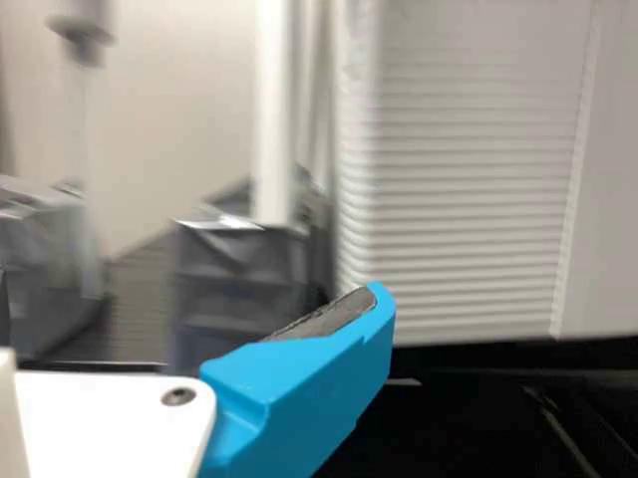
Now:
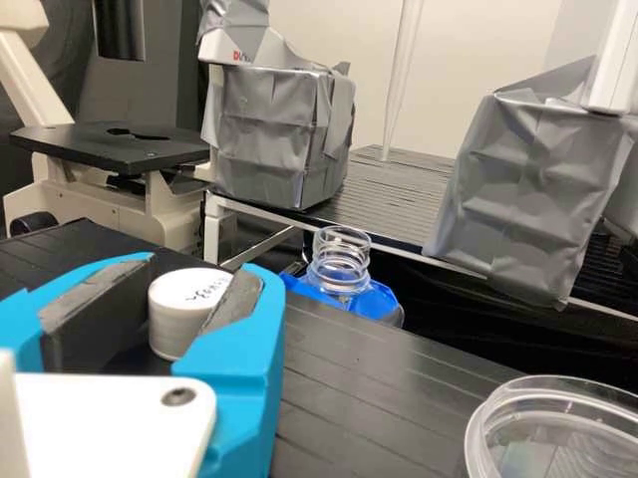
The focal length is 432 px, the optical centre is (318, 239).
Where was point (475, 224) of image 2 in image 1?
[203, 339]
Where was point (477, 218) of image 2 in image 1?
[202, 333]
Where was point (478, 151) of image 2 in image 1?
[185, 273]
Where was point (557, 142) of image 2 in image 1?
[244, 255]
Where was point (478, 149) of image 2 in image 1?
[183, 271]
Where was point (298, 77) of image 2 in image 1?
out of view
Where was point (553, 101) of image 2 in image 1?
[229, 221]
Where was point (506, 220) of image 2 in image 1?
[228, 329]
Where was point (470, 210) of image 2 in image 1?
[194, 326]
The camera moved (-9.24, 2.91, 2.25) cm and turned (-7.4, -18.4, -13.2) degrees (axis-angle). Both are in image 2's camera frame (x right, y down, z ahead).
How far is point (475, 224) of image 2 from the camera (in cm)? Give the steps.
Match in image 1: (203, 339)
Lens distortion: small
Corrected for the turn = (203, 339) rotated by (7.4, 18.4, 13.2) degrees = (332, 267)
Shift in x = 332 - 475 = -143 px
Pixels from centre = 332 - 318 = 14 px
Depth = (focal length × move right - pixels from centre × move ahead) / shift = (432 × (-9.24) - 14 × 2.25) / (-143) = (-3991.68 - 31.5) / (-143) = -4023.18 / (-143) = 28.1 cm
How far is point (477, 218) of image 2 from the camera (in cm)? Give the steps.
Match in image 1: (202, 333)
Lens distortion: small
Corrected for the turn = (202, 333) rotated by (7.4, 18.4, 13.2) degrees = (332, 262)
Shift in x = 332 - 477 = -145 px
Pixels from centre = 332 - 318 = 14 px
Depth = (focal length × move right - pixels from centre × move ahead) / shift = (432 × (-9.24) - 14 × 2.25) / (-145) = (-3991.68 - 31.5) / (-145) = -4023.18 / (-145) = 27.7 cm
